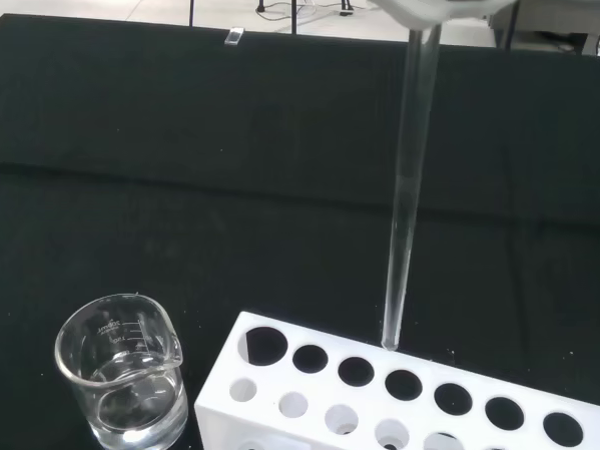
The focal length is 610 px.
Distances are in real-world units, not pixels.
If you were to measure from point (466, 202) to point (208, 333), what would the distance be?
11.14 inches

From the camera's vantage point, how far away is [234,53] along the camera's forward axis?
2.659 feet

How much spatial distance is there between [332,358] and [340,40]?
1.869 feet

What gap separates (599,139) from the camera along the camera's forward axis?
0.676 m

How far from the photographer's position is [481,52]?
2.669 ft

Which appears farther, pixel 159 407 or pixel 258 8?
pixel 258 8

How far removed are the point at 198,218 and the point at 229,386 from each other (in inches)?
9.94

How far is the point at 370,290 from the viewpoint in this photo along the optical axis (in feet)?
1.711

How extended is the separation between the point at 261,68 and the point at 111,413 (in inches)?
20.44

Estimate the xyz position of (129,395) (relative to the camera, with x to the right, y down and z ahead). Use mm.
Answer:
(-100, 101, 364)

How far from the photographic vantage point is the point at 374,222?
1.905 feet

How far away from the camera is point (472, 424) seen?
1.093 ft

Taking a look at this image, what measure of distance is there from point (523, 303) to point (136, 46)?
1.941ft

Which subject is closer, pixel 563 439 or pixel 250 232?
pixel 563 439

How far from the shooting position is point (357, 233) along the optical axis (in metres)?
0.571

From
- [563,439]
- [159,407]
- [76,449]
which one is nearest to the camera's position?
[563,439]

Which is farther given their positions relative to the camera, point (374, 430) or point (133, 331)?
point (133, 331)

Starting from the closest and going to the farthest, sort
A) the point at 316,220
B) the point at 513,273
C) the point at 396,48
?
the point at 513,273
the point at 316,220
the point at 396,48

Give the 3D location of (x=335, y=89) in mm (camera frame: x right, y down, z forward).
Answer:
(43, -166, 748)

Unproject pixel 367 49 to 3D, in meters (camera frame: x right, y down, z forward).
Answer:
(0.089, -0.234, 0.817)

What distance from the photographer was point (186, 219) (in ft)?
1.912

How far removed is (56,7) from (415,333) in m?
2.633

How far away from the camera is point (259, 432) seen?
35.8 centimetres
